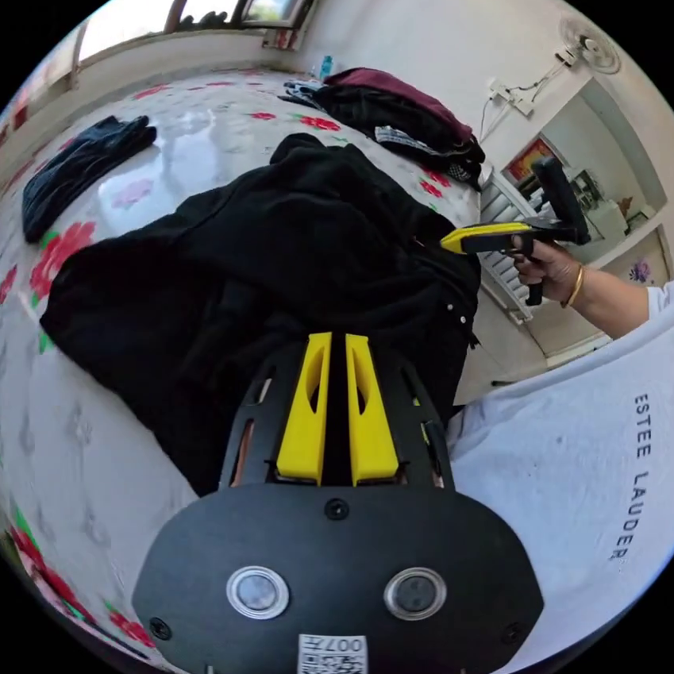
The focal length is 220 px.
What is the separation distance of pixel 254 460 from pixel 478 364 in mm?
1851

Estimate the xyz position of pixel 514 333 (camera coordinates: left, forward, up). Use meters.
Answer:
(-1.866, 1.908, 0.031)

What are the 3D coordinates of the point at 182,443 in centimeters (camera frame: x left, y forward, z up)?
(12.6, 14.6, -8.7)

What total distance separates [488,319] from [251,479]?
228.1 cm

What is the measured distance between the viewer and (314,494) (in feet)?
0.161

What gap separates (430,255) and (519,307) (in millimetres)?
2267

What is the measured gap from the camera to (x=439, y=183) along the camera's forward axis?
58.5 centimetres

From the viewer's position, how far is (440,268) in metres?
0.320

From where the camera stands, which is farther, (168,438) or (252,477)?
(168,438)

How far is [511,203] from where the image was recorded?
1202 millimetres

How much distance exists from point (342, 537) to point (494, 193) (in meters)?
2.026

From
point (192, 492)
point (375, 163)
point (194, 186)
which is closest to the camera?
point (192, 492)

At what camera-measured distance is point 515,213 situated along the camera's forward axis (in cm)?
123.1

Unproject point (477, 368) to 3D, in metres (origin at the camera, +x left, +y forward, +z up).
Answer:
(-1.076, 1.507, -0.245)

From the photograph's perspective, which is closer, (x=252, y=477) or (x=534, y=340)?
(x=252, y=477)

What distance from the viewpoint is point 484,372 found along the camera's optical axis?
4.966ft

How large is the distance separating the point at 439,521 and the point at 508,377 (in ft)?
7.129

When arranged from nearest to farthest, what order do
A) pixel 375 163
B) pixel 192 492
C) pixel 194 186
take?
pixel 192 492 → pixel 194 186 → pixel 375 163

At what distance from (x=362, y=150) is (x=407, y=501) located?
72.4cm

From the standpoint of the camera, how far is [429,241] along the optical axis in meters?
0.352

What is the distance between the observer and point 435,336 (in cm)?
27.7

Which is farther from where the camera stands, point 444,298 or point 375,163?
point 375,163

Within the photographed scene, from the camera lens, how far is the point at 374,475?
6.1 cm
